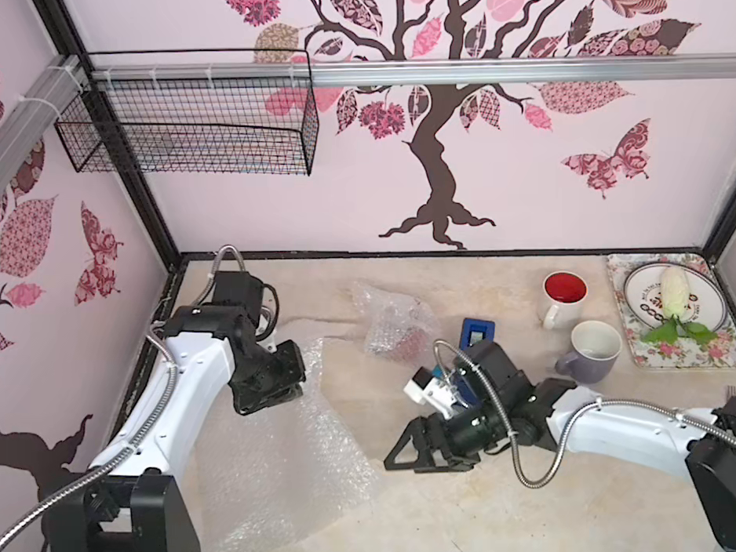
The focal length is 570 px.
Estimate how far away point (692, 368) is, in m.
1.039
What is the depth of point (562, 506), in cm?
88.5
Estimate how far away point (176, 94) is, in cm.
93.3
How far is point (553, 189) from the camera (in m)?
1.169
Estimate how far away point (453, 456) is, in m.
0.728
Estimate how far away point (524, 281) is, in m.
1.191
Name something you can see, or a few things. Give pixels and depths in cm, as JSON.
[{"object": "white decorated plate", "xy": [708, 303], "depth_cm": 112.9}, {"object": "white green toy vegetable", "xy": [675, 285], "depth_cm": 112.7}, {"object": "black wire basket", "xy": [256, 113], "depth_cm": 96.6}, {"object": "lavender mug", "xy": [595, 347], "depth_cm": 104.7}, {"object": "white mug red interior", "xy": [563, 293], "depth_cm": 107.5}, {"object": "floral placemat", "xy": [726, 348], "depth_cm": 107.1}]
